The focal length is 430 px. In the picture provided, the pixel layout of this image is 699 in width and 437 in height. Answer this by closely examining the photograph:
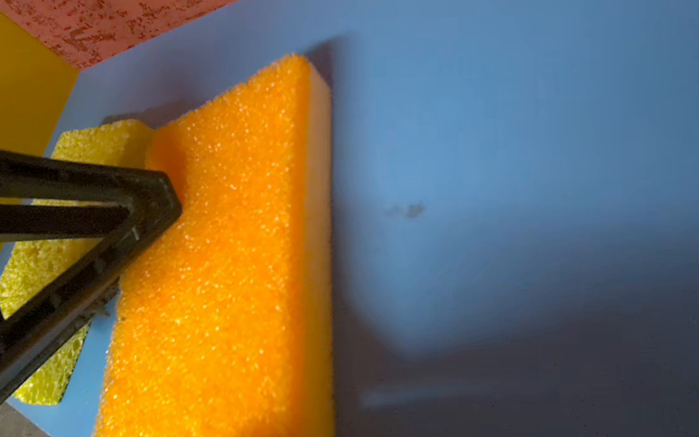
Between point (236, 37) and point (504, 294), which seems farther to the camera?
point (236, 37)

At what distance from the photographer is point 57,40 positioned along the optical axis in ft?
1.379

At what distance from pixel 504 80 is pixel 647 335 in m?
0.065

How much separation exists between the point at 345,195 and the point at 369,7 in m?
0.070

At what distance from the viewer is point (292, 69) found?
0.130 metres

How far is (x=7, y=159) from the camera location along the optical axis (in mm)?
98

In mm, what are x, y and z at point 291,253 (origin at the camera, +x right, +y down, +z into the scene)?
(-15, 8, 104)

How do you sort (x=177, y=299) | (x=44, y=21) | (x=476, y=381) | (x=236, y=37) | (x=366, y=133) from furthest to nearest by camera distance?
1. (x=44, y=21)
2. (x=236, y=37)
3. (x=366, y=133)
4. (x=177, y=299)
5. (x=476, y=381)

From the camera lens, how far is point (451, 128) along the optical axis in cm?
12.3

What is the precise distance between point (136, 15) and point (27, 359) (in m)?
0.345

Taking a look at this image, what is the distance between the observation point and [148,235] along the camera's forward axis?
12.0 centimetres

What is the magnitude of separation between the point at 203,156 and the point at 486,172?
8.3cm

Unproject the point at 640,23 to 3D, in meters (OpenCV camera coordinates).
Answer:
(0.062, -0.040, 0.112)

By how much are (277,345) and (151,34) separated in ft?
1.215

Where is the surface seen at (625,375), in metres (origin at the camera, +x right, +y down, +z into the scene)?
(0.047, 0.026, 0.085)

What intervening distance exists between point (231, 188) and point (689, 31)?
10.8 cm

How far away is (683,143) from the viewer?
9.7cm

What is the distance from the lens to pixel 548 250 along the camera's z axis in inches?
3.92

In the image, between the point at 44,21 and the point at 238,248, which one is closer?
the point at 238,248

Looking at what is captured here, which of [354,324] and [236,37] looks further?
[236,37]

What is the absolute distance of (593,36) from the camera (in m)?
0.116

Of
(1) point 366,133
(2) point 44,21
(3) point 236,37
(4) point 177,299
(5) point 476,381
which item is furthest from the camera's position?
(2) point 44,21

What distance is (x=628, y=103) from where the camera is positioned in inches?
4.15
